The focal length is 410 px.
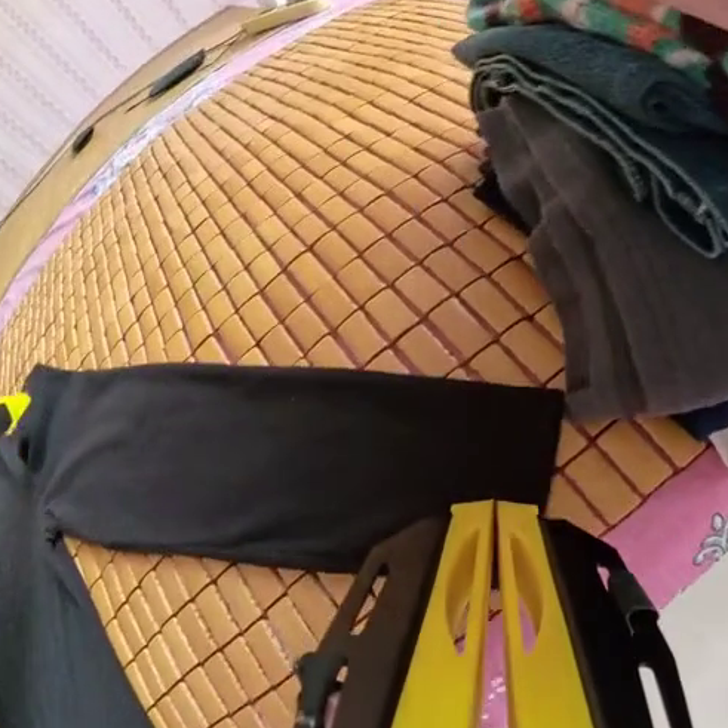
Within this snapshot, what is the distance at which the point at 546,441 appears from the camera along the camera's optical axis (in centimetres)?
18.1

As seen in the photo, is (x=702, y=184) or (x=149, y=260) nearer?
(x=702, y=184)

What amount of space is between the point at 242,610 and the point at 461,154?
33.5 cm

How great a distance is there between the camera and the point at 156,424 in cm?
29.4

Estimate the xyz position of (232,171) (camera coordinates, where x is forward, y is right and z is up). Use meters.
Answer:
(0.420, -0.140, 0.200)

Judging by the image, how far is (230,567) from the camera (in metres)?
0.23

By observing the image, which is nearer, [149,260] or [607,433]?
[607,433]

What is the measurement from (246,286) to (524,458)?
0.23 meters

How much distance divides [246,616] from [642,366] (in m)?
0.24

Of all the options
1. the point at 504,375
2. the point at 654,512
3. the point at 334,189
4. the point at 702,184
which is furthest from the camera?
the point at 334,189

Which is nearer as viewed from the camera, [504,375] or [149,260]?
[504,375]

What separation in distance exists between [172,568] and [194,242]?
0.904 feet

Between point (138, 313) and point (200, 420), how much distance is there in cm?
17.1

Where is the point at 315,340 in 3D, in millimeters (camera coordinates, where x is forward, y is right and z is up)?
(267, -30, 15)

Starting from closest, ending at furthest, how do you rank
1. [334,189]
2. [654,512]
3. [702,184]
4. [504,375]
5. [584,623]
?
[584,623] < [702,184] < [654,512] < [504,375] < [334,189]

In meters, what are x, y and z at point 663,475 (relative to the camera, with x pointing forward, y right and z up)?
(0.151, 0.135, -0.044)

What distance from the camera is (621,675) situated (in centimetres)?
4.6

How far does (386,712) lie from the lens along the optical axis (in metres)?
0.05

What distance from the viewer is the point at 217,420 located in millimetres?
270

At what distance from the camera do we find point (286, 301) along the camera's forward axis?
29.3 centimetres

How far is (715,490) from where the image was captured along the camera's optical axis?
0.470 feet

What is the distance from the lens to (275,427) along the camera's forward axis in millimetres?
248
